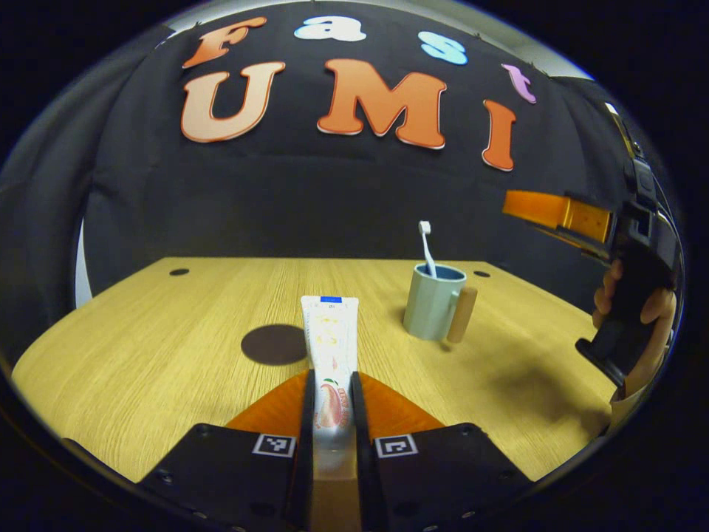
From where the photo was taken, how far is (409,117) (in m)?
0.536

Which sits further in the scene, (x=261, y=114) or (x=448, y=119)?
(x=448, y=119)

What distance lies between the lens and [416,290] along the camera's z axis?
32.2 centimetres

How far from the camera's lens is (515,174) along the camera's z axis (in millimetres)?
686

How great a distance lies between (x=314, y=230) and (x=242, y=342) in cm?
42.7

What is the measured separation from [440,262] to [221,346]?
2.196 ft

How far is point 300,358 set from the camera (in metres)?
0.259

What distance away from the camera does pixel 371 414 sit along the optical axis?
82 mm

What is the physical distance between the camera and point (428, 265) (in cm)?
33.1

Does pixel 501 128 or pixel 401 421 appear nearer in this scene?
pixel 401 421

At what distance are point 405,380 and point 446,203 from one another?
0.614 metres

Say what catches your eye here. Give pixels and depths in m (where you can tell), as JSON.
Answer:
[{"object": "cup", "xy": [434, 301], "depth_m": 0.304}, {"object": "desktop", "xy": [170, 347], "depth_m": 0.224}, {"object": "toothbrush", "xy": [427, 247]}, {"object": "round dark coaster", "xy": [274, 344], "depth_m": 0.279}, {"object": "toothpaste", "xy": [331, 353], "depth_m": 0.136}]

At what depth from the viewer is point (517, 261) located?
33.20 inches

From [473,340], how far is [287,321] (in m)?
0.287

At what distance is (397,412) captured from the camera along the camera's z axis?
0.269 ft

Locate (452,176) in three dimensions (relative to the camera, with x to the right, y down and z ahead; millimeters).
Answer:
(309, -314, 642)

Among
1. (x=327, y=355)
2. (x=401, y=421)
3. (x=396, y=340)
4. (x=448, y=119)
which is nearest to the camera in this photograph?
(x=401, y=421)

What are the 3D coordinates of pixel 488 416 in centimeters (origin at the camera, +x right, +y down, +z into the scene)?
(14.6, 17.5, 16.8)
